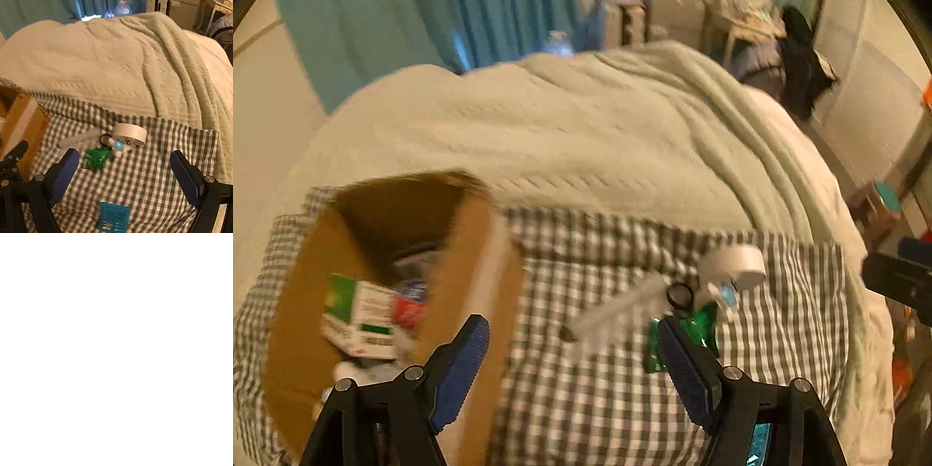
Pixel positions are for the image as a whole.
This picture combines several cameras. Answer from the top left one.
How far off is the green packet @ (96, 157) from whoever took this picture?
It's about 0.284 meters away.
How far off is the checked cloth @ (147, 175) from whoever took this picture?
It's about 0.263 meters away.
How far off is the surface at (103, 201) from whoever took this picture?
It's about 0.252 meters away.
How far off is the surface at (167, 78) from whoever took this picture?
It's about 0.368 meters away.
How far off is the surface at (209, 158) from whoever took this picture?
It's about 0.254 meters away.
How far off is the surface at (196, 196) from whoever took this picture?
It's about 0.062 meters away.
